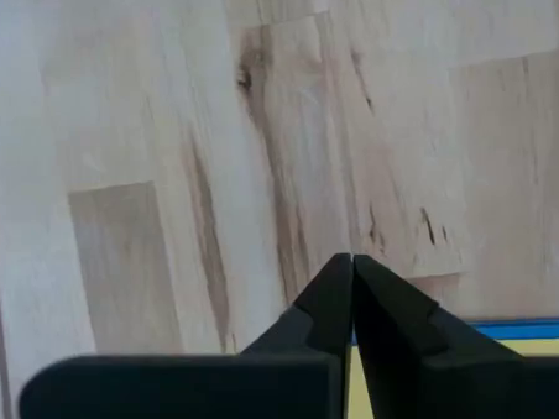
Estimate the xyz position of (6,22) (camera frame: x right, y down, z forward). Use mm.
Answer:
(-123, -85, 194)

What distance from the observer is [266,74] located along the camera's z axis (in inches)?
6.68

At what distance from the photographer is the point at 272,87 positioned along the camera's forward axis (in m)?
0.169

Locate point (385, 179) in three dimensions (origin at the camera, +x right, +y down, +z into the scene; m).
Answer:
(0.043, -0.012, 0.162)

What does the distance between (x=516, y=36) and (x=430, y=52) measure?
0.033 m

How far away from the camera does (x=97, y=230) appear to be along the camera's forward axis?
7.51 inches

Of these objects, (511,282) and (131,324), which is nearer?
(511,282)

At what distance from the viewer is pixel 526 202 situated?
5.92 inches

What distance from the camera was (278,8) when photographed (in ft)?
0.547

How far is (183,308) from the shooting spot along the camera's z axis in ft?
0.605

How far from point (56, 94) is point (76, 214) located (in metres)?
0.055

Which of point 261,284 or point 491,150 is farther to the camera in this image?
point 261,284

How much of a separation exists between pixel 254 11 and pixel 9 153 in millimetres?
131

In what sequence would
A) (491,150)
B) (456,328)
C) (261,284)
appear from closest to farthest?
1. (456,328)
2. (491,150)
3. (261,284)

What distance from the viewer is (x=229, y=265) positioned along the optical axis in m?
0.179

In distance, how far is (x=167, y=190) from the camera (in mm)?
182

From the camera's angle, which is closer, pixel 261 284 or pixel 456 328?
pixel 456 328

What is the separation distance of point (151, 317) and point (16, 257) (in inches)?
2.83

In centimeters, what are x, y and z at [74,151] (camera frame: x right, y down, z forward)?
(-9.2, -2.6, 19.1)

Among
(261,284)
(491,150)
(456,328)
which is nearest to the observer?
(456,328)

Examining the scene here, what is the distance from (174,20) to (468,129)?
0.429ft

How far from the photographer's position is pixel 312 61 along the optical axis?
0.542 ft

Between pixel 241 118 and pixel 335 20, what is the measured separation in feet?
0.182
